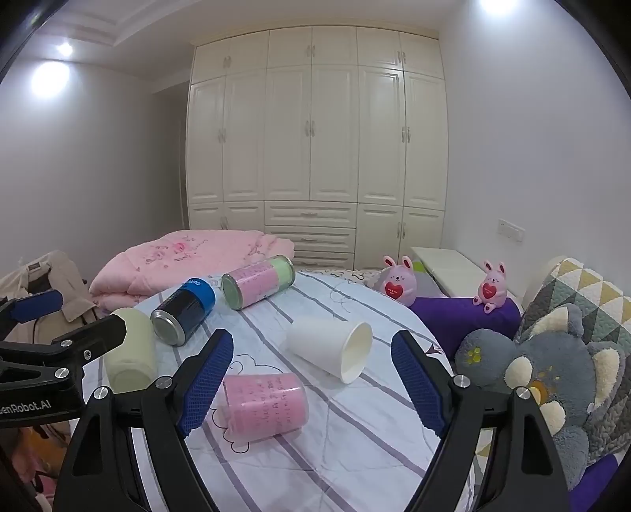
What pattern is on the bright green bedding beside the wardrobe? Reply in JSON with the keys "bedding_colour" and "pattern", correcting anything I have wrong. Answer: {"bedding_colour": "pink, not bright green", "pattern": "flowers"}
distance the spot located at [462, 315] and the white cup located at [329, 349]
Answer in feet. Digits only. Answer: 2
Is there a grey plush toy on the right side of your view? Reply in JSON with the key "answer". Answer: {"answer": "yes"}
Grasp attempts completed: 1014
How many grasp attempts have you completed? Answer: 1014 grasp attempts
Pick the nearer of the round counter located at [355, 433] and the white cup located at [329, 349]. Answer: round counter
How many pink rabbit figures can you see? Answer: There are two pink rabbit figures.
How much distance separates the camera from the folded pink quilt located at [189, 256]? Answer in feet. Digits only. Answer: 4
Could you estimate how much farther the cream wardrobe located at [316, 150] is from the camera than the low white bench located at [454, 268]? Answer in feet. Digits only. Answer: 2
